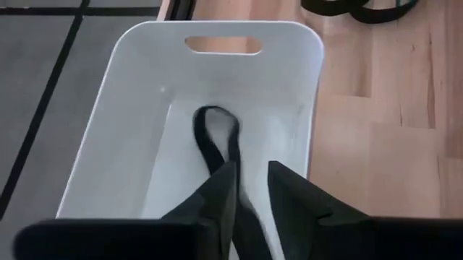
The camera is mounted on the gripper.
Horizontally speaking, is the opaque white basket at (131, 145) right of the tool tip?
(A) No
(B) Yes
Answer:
(A) No
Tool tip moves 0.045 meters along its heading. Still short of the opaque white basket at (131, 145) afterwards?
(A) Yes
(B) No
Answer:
(A) Yes
